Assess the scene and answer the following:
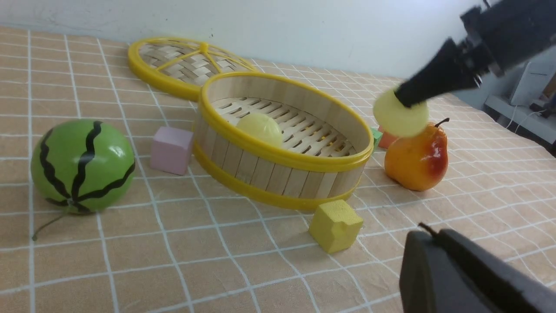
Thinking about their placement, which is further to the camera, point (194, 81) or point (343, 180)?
point (194, 81)

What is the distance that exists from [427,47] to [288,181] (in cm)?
82.9

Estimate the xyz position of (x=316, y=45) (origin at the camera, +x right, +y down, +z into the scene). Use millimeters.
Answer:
(82, -263, 891)

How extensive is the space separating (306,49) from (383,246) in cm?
58.3

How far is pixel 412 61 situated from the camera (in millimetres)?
1067

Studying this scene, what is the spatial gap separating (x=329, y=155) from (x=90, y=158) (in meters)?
0.284

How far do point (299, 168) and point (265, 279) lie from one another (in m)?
0.118

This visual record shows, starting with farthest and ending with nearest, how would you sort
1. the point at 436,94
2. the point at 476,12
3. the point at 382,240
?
the point at 382,240
the point at 436,94
the point at 476,12

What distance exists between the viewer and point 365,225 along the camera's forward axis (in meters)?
0.438

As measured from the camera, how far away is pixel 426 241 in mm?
106

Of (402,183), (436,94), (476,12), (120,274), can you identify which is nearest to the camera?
(120,274)

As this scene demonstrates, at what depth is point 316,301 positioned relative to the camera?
327mm

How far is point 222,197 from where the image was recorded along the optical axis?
404 millimetres

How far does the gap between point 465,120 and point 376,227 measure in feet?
1.987

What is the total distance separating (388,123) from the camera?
1.469 feet

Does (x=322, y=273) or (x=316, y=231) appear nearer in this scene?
(x=322, y=273)

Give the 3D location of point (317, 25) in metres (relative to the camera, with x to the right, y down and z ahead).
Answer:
(0.082, -0.298, 0.863)

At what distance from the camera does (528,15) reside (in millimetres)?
325

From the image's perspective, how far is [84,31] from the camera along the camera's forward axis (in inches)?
25.95

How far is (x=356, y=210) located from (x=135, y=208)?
0.243m

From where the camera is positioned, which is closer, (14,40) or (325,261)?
(325,261)

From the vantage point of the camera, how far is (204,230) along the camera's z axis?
35.7 centimetres

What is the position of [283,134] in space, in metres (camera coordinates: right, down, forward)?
(0.005, -0.035, 0.508)
